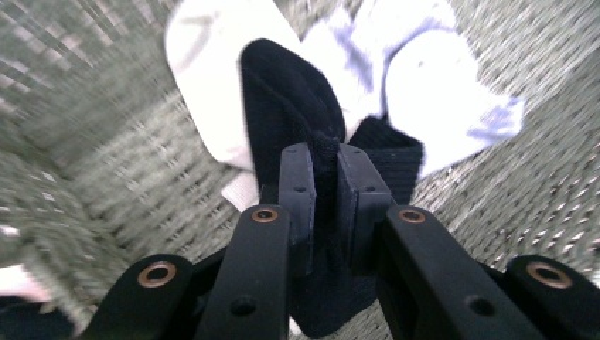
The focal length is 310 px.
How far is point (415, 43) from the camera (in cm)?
17.0
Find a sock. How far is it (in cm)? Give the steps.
Position in the image: (446, 109)
Edge pixels: (416, 37), (477, 150)
Size in the image = √((477 - 416)² + (150 - 37)²) = 128 px
Physical size ≈ 7.9 cm
Depth = focal length × physical size / size in the image = 310 × 7.9 / 128 = 19.1 cm
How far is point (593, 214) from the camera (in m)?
0.210
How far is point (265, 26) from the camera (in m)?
0.186
